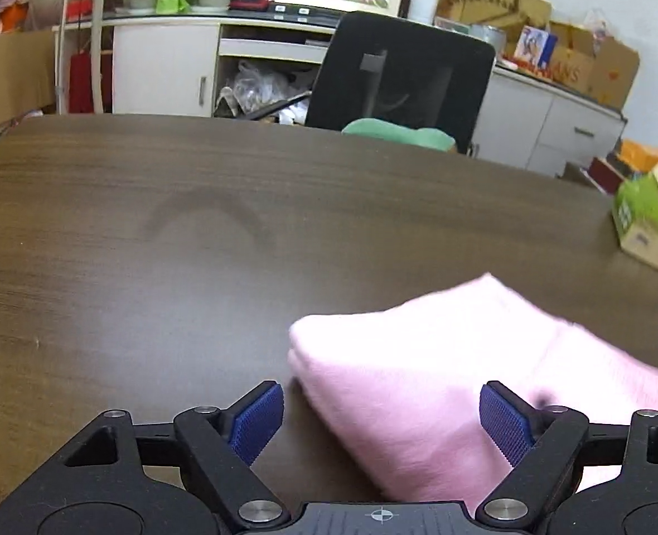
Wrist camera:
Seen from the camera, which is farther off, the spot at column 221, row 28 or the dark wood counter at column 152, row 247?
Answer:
The spot at column 221, row 28
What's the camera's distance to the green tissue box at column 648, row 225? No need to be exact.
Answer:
39 centimetres
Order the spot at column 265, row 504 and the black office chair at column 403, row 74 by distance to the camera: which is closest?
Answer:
The spot at column 265, row 504
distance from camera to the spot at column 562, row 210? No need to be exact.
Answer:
47 centimetres
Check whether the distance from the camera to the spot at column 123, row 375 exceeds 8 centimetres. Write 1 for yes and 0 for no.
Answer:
1
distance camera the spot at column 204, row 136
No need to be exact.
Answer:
45 centimetres
